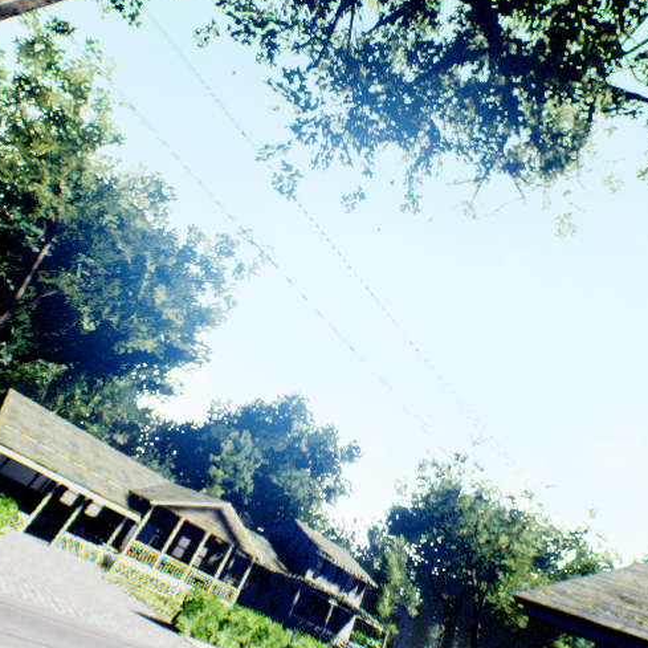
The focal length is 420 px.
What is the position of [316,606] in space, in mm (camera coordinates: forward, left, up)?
(49138, 505, -30943)

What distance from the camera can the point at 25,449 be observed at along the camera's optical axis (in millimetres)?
28050

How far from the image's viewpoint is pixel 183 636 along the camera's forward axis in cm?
2179

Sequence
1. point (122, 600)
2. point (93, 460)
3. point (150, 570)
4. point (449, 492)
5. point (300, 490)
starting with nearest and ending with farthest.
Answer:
point (122, 600) < point (150, 570) < point (93, 460) < point (449, 492) < point (300, 490)

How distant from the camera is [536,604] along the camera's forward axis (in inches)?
161

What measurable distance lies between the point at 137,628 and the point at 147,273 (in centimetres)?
1664

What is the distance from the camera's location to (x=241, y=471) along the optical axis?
213 ft

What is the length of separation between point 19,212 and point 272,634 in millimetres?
47207

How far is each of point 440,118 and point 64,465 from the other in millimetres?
31361

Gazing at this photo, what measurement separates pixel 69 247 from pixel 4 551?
41.5 metres

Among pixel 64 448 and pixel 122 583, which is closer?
pixel 122 583

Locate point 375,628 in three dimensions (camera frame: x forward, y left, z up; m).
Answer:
(72.88, -9.07, -50.05)

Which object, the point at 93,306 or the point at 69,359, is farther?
the point at 69,359

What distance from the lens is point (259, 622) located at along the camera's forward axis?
2466 cm

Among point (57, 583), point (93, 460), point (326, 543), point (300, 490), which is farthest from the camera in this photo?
point (300, 490)

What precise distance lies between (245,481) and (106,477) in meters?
34.2

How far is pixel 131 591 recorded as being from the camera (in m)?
26.9

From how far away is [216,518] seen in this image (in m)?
34.5

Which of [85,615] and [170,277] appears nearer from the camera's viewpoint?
[85,615]

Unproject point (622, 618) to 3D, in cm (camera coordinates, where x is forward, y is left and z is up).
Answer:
(387, -278, -272)

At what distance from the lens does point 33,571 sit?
65.9ft

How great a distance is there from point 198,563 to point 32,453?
756 inches

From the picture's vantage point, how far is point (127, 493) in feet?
112
